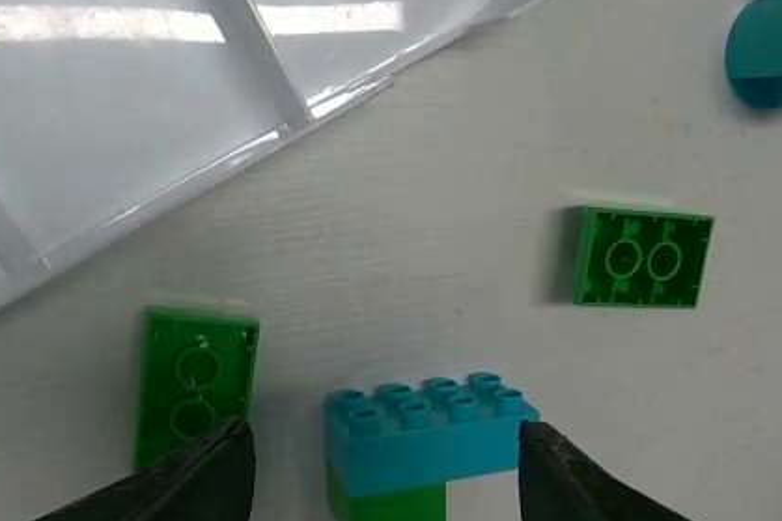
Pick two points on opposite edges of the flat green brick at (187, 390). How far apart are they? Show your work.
True span: about 3.1 cm
Endpoints: (140, 387), (250, 396)
Apparent span = sqrt((250 - 140)^2 + (396 - 387)^2) = 110 px
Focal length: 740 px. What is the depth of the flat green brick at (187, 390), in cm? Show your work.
Distance from the camera = focal length * true span / apparent span = 740 * 3.1 / 110 = 20.9 cm
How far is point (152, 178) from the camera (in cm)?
20.2
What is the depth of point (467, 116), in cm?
22.8
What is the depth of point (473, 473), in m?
0.229
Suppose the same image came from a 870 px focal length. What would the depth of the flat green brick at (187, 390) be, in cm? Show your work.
Distance from the camera = focal length * true span / apparent span = 870 * 3.1 / 110 = 24.5 cm
